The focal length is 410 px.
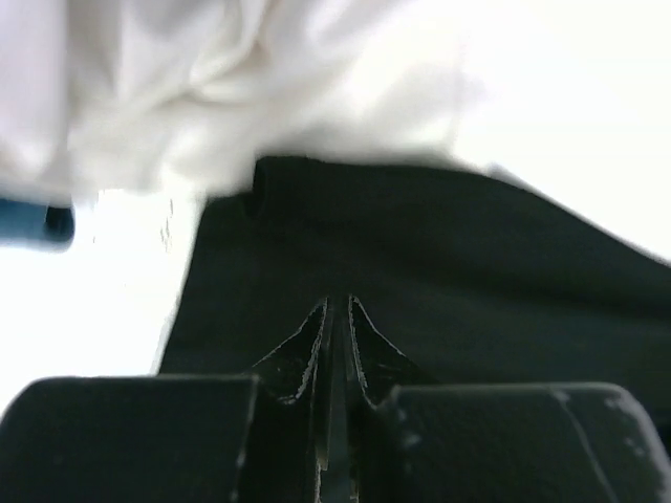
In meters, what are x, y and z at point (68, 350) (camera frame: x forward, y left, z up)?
(0.172, 0.115, -0.041)

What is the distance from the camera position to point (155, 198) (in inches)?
5.91

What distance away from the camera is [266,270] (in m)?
0.18

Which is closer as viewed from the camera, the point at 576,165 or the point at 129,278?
the point at 129,278

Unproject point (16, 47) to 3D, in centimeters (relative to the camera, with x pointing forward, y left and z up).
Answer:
(11.4, 9.1, 5.8)

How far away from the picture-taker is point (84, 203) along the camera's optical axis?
144 millimetres

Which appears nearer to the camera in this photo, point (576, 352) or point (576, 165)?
point (576, 165)

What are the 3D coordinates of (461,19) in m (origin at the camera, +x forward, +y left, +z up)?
(0.135, -0.040, 0.078)

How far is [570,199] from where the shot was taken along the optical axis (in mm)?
198

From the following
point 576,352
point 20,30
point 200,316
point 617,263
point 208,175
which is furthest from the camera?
point 576,352

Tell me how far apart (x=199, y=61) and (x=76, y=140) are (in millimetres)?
49

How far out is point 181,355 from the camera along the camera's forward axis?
0.19m

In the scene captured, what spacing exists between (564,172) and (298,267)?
12.9 cm

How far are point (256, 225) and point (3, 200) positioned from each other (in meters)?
0.08

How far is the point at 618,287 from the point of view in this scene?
23.4cm

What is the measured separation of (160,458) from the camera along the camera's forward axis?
0.03 metres

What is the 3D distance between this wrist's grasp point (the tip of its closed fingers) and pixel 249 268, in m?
0.05

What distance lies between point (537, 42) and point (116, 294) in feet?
0.60

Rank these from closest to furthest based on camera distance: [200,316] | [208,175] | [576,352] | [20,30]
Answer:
[20,30] < [208,175] < [200,316] < [576,352]

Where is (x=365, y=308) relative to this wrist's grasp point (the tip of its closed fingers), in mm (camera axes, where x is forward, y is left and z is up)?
(48, -13, -8)

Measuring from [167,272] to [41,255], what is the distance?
0.04 meters

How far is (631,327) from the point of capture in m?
0.25

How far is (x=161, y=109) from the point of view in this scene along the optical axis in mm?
137

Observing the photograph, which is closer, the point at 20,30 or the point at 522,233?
the point at 20,30

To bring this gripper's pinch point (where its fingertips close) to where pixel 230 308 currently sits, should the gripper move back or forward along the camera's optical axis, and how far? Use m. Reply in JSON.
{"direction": "forward", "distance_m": 0.034}

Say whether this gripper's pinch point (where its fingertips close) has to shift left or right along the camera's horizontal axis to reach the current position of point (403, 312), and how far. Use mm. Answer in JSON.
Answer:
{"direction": "right", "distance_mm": 32}
